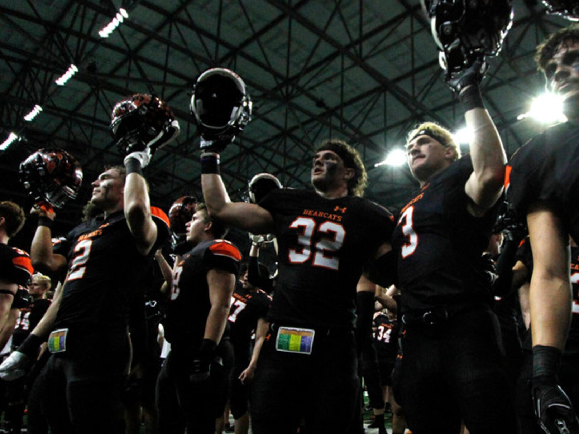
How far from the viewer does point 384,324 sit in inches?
324

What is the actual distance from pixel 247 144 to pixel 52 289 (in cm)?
1135

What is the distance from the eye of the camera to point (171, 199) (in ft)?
77.5

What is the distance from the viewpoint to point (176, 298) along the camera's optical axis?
3992mm

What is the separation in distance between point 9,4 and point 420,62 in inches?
430

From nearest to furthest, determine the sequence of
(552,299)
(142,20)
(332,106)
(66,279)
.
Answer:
(552,299) → (66,279) → (142,20) → (332,106)

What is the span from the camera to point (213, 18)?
42.6 feet

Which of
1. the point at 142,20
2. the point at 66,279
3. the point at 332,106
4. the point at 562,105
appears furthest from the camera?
the point at 332,106

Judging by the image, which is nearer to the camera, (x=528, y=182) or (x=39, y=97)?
(x=528, y=182)

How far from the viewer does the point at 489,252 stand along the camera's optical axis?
415 cm

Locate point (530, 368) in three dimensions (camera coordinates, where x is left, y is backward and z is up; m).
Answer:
(-1.69, -2.87, -1.06)

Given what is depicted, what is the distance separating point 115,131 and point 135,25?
34.9 feet

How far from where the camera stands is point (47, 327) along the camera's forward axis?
134 inches

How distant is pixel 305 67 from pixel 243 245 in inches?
534

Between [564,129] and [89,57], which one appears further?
[89,57]

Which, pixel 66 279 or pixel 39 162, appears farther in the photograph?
pixel 39 162

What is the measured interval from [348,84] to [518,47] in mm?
5148

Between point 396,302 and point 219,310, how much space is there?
261 cm

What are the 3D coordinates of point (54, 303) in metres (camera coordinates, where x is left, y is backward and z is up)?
(1.67, -3.50, -0.65)

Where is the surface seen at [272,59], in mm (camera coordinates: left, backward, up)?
(395, -14131, 4585)

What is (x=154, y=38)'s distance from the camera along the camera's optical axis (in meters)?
13.1

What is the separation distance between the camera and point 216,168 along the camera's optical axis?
10.1 ft

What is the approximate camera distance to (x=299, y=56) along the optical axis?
13949 millimetres
